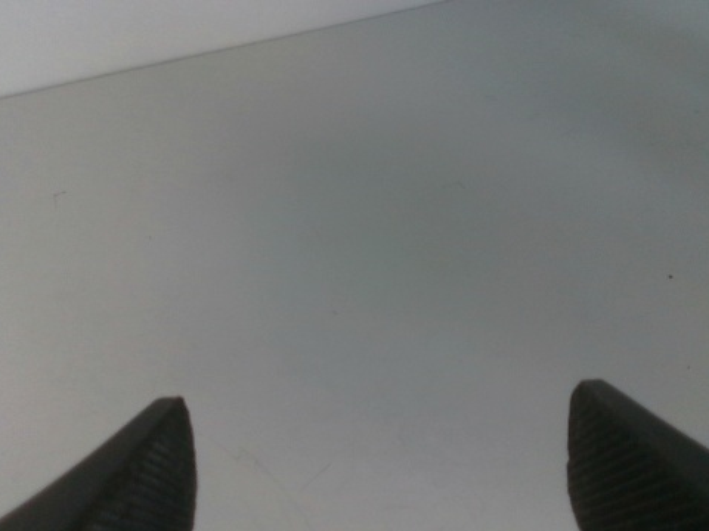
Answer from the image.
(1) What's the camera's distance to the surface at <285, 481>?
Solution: 343 mm
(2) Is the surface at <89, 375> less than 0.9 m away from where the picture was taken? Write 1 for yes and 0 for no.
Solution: 1
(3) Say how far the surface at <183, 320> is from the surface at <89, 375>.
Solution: 59 mm
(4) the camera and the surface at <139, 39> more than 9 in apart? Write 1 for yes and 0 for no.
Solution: 1
